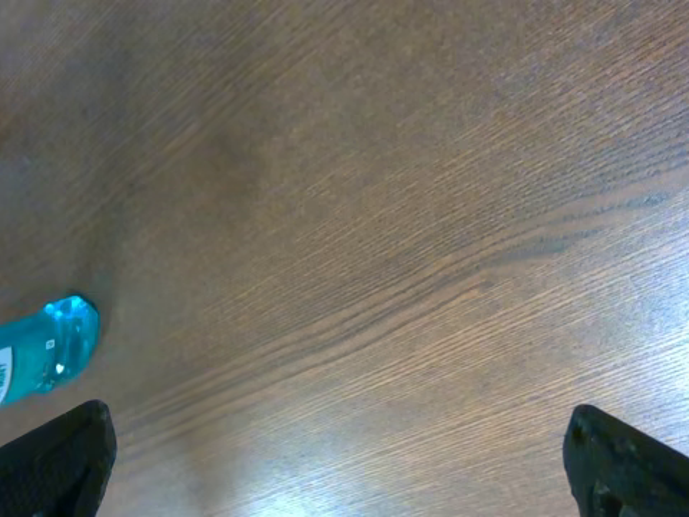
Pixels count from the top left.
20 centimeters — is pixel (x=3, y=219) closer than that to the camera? nope
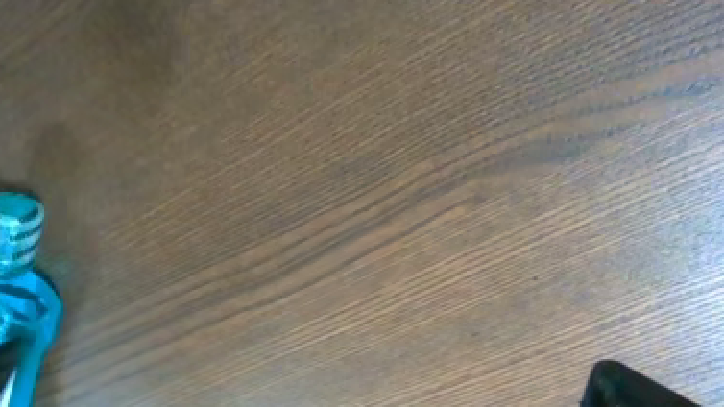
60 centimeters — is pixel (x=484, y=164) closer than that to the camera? yep
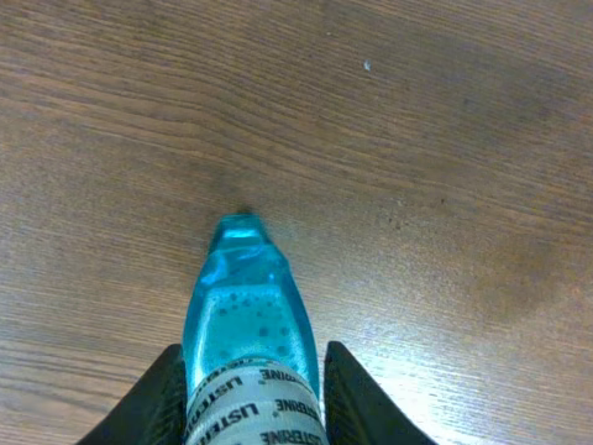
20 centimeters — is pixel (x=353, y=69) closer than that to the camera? nope
